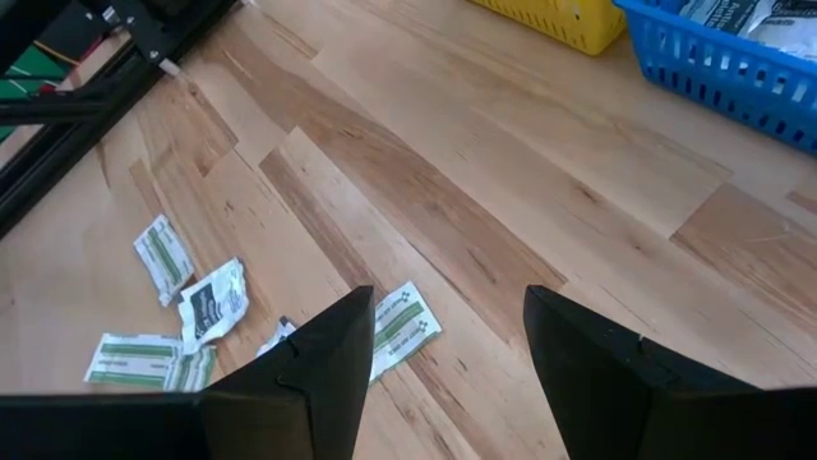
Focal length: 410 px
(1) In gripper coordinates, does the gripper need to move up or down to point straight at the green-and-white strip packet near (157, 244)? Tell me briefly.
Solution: It's down.
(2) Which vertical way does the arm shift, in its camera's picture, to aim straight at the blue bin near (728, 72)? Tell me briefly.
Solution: Up, in the image.
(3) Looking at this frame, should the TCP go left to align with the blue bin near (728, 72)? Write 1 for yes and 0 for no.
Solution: 0
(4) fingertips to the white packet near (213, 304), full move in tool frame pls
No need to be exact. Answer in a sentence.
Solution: It's 150 mm to the left, 90 mm down and 149 mm forward in the gripper's frame.
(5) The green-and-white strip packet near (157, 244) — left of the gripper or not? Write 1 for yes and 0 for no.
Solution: 1
